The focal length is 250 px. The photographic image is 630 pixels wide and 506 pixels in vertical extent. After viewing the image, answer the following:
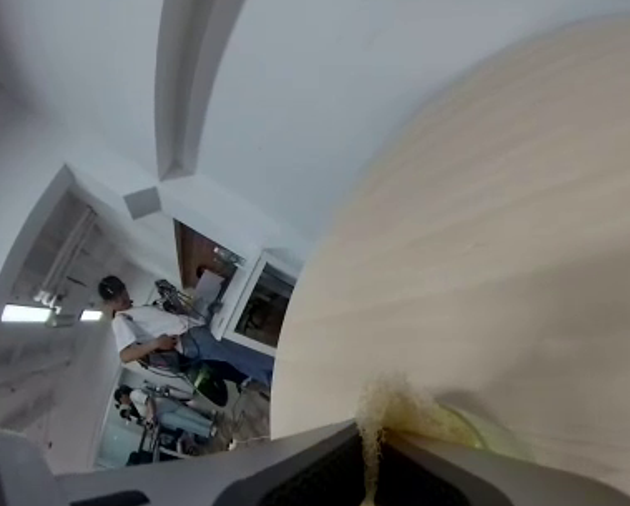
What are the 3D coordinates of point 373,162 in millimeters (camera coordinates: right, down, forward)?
(154, -257, 686)

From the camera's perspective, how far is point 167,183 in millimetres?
1424

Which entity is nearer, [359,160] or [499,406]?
[499,406]

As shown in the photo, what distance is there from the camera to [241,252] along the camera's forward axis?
1724mm

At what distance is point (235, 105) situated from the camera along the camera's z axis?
3.008 feet

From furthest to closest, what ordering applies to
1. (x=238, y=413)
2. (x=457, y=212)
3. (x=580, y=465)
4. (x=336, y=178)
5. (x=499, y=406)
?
(x=238, y=413) → (x=336, y=178) → (x=457, y=212) → (x=499, y=406) → (x=580, y=465)

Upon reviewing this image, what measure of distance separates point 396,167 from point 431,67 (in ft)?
0.997

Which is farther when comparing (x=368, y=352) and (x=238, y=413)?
(x=238, y=413)

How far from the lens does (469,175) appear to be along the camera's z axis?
295 millimetres

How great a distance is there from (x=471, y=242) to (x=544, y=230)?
7.8 cm

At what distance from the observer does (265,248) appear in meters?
1.575

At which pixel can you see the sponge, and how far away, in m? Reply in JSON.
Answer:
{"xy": [383, 413], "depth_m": 0.089}

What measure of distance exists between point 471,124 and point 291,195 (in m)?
0.989

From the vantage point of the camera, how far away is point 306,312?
0.500 metres

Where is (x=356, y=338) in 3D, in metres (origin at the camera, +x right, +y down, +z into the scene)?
(0.052, 0.112, 0.314)

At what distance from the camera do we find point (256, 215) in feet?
5.263

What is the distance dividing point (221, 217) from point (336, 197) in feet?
2.476

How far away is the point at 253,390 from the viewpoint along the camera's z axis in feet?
8.079
